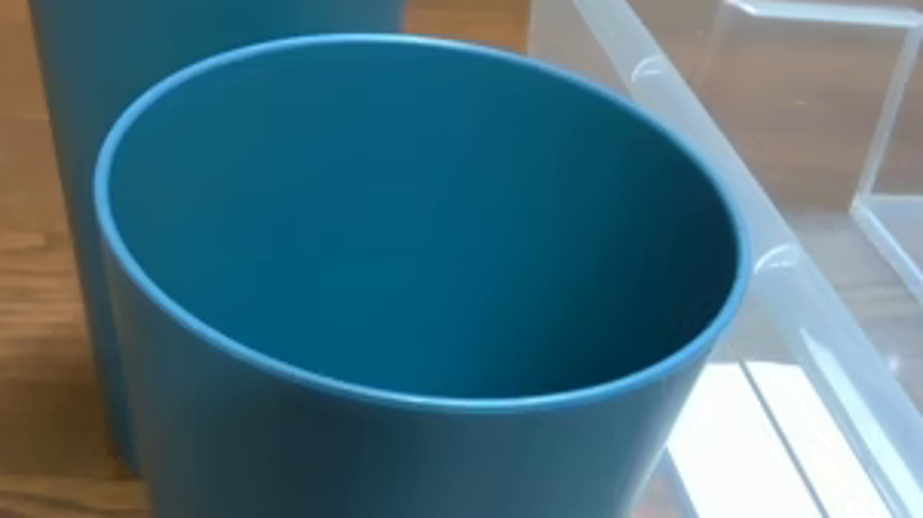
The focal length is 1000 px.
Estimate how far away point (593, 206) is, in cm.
18.1
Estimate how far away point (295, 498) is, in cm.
12.7
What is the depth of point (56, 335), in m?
0.342
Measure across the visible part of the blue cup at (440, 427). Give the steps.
Real span ≈ 7.6 cm
Opposite edges: (149, 475), (687, 387)
Apparent span = √((687 − 149)² + (475 − 387)²) = 545 px
